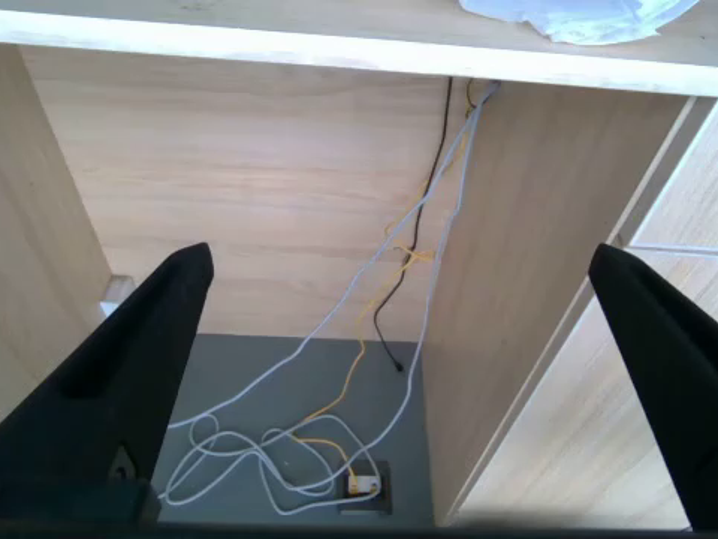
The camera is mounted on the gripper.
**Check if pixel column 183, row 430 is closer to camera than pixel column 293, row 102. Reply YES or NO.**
NO

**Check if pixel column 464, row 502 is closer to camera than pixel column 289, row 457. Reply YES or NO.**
YES

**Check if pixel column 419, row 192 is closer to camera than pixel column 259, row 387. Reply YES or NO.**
YES

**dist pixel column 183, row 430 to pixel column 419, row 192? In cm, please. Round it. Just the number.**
79

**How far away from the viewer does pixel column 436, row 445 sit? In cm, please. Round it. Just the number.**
110

